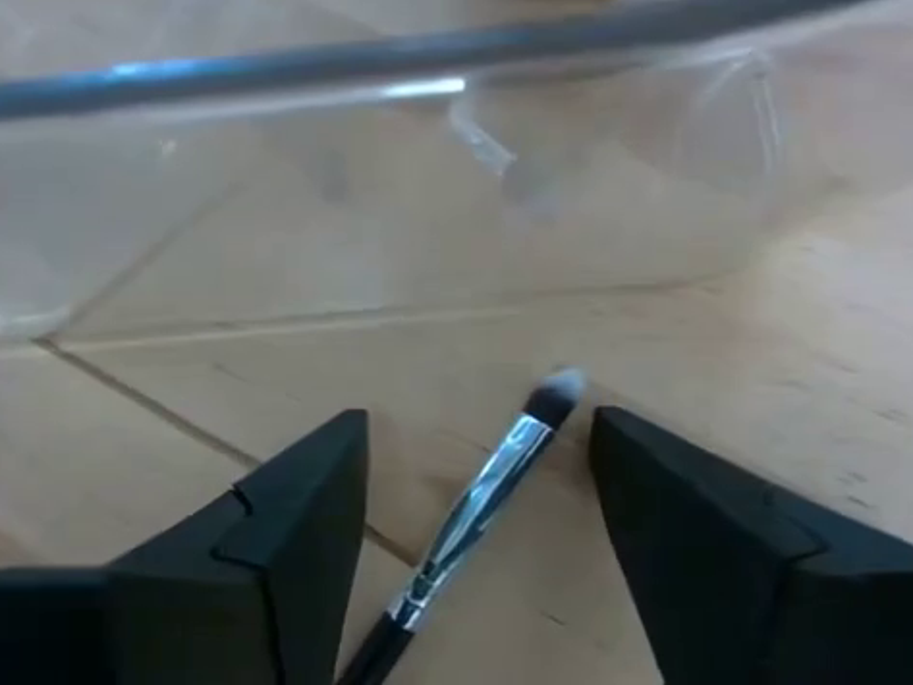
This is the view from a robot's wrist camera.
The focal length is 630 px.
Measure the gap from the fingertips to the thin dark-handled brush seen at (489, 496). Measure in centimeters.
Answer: 1.1 cm
